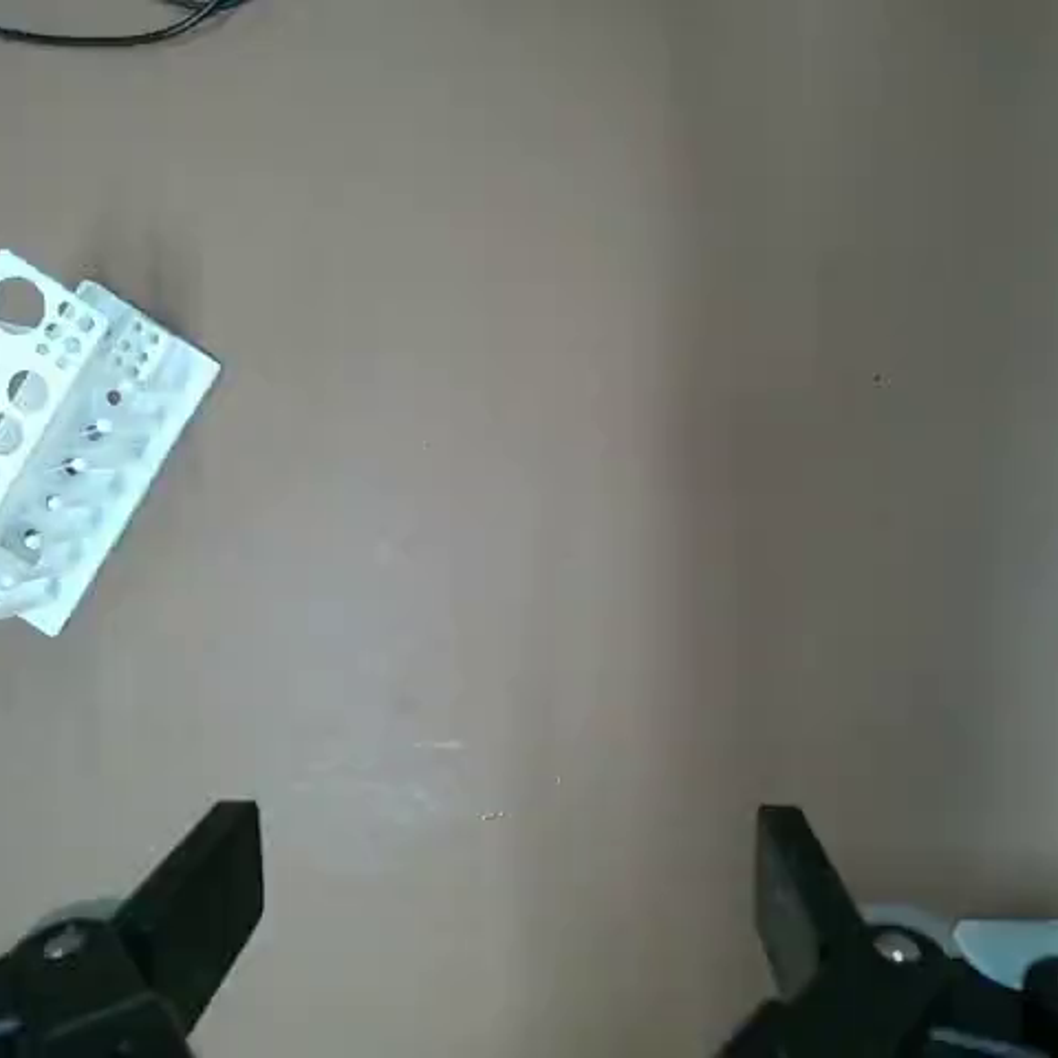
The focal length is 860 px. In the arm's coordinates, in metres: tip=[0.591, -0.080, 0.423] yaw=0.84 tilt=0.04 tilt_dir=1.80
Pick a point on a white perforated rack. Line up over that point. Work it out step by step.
White perforated rack: at (42, 419)
Going straight down, the gripper lands at: (543, 558)
Gap right in the picture ≈ -0.273 m
Gap up in the picture ≈ 0.091 m
Picture right, in the arm's axes = (cos(yaw), sin(yaw)) = (cos(0.84), sin(0.84)) = (0.667, 0.745)
Picture up, in the arm's axes = (-sin(yaw), cos(yaw)) = (-0.745, 0.667)
Move = gap right × picture right + gap up × picture up = -0.273 × (0.667, 0.745) + 0.091 × (-0.745, 0.667) = (-0.250, -0.143) m
New position = tip + move = (0.591, -0.080) + (-0.250, -0.143) = (0.341, -0.223) m
Length of the move = √((-0.250)² + (-0.143)²) = 0.288 m
Already lined up (within 0.02 m)? 0.288 ≥ 0.02, so no
